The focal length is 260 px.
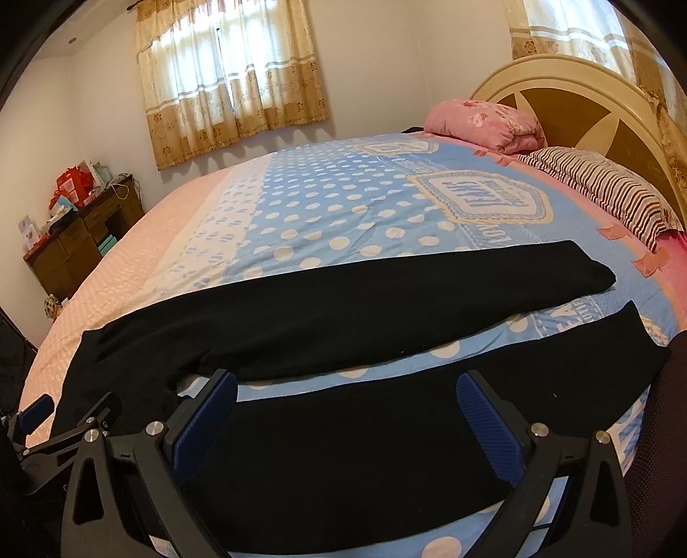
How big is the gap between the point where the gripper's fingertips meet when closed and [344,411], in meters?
0.093

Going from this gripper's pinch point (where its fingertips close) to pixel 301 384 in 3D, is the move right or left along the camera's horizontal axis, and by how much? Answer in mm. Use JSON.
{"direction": "left", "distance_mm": 41}

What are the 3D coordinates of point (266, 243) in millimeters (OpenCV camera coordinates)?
(-138, -91, 445)

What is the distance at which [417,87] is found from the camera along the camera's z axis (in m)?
1.665

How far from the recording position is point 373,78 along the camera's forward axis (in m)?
1.605

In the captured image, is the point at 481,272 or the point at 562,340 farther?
the point at 481,272

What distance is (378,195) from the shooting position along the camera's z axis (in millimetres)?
535

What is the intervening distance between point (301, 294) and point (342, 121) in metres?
2.099

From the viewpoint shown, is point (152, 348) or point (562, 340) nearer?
point (562, 340)

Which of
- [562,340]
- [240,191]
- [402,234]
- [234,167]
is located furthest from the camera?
[234,167]

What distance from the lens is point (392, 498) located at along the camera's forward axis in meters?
0.142

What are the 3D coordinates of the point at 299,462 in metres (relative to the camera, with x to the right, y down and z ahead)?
(-0.035, 0.127, 0.171)

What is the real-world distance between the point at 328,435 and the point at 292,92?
2.239 metres

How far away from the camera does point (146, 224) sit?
2.437 ft

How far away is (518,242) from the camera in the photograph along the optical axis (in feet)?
1.173

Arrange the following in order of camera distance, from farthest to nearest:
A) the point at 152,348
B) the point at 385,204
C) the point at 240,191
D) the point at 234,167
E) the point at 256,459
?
the point at 234,167 → the point at 240,191 → the point at 385,204 → the point at 152,348 → the point at 256,459

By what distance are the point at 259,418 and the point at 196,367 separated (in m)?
0.098

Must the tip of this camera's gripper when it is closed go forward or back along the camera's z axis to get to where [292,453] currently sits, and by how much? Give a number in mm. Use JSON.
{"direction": "forward", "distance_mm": 47}

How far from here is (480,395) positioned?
8.7 centimetres

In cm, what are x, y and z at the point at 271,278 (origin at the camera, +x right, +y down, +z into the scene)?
(-10.2, -2.3, 35.2)

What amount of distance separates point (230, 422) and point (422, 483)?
164 mm

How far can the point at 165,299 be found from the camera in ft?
1.186

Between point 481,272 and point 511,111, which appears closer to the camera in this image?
point 481,272

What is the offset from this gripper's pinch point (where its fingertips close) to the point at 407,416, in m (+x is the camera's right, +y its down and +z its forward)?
(0.048, 0.059, 0.062)

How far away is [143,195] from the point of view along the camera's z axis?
181.9cm

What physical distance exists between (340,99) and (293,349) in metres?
2.202

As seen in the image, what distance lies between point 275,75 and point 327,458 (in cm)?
230.7
